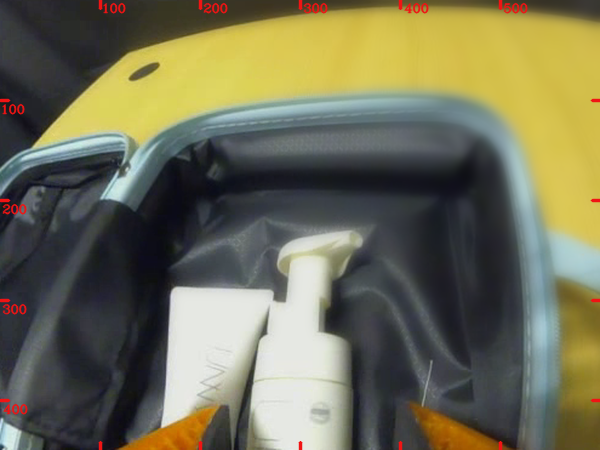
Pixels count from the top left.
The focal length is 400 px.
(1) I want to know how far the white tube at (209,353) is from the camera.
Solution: 17.9 centimeters
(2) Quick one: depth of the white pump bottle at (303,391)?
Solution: 14.2 centimeters
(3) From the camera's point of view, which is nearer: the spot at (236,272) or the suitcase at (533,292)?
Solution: the suitcase at (533,292)
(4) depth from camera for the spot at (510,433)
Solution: 10.9 centimeters
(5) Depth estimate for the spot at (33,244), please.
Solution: 32.1 centimeters
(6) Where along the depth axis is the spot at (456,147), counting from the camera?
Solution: 21.3 centimeters
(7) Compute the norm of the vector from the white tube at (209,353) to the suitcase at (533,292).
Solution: 15.3 centimeters
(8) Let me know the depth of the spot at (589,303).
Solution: 18.2 centimeters
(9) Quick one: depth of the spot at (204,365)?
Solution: 17.5 centimeters
